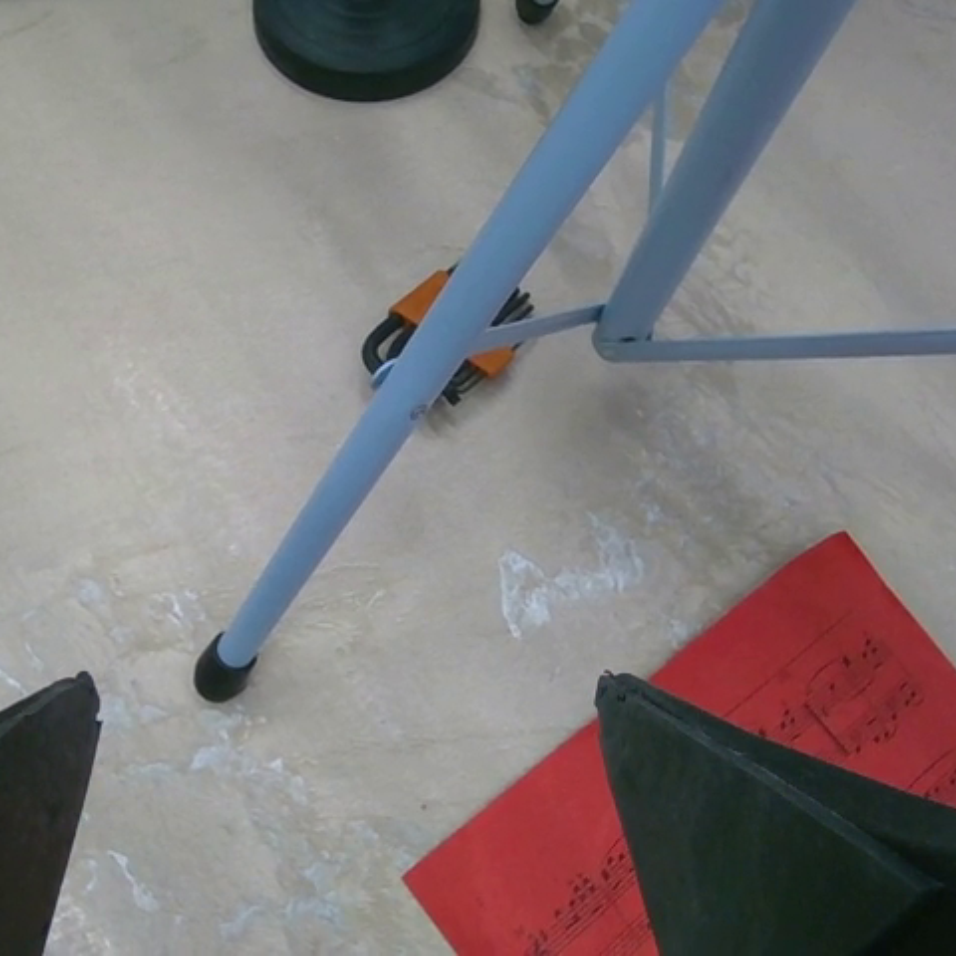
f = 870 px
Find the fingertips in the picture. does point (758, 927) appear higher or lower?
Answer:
lower
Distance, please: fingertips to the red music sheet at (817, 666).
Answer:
0.246 m
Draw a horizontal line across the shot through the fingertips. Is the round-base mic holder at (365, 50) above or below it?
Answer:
above
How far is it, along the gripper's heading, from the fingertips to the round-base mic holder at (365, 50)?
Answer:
0.344 m
